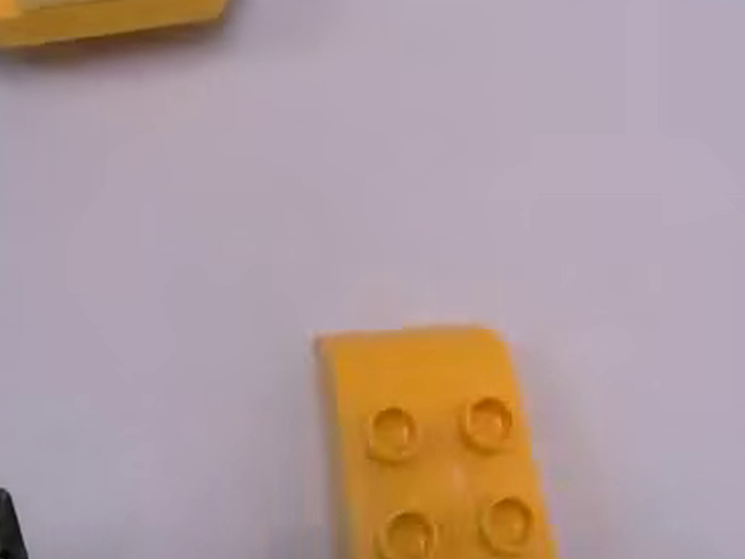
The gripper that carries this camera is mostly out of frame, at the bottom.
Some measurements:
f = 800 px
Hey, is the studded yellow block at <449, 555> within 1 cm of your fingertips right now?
No.
